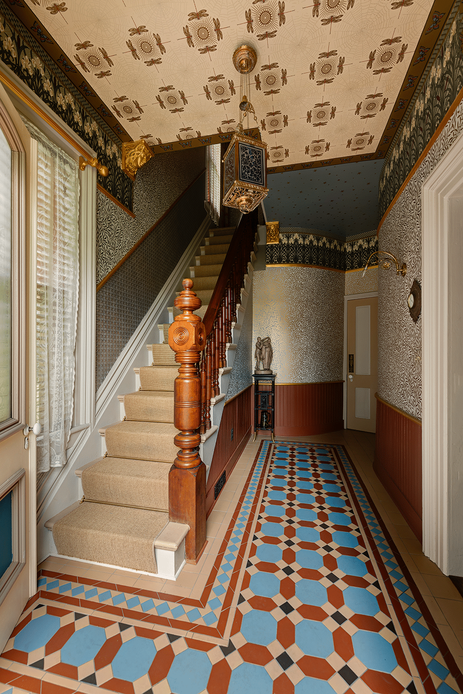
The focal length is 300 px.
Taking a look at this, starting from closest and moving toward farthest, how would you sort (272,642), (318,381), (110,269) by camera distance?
(272,642) → (110,269) → (318,381)

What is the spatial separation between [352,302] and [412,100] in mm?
3424

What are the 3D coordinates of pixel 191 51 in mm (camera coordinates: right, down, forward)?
(-244, -1821, 1868)

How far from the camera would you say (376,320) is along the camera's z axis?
5039 mm

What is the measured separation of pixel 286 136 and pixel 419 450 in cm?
275

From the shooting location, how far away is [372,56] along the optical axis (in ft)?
6.18

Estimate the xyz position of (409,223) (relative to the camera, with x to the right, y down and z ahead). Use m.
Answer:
(1.40, -0.97, 2.38)

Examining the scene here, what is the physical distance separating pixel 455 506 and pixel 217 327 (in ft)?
6.79

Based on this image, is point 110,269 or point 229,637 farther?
point 110,269

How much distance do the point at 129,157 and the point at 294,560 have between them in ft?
11.5

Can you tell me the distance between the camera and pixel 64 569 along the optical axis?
188 cm

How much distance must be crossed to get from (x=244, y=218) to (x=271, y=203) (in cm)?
47

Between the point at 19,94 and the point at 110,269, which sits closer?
the point at 19,94

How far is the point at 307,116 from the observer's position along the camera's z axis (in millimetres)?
2387

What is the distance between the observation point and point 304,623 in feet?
4.94

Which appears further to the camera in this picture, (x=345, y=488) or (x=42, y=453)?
(x=345, y=488)

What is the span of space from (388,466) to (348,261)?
12.2 feet

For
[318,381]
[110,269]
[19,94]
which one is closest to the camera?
[19,94]

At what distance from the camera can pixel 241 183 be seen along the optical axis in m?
2.00

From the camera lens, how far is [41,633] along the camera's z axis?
4.79 feet

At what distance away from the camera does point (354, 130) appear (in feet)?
8.40

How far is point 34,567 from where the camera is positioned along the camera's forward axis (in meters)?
1.67

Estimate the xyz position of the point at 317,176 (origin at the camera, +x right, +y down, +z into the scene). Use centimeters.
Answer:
(97, -192, 342)
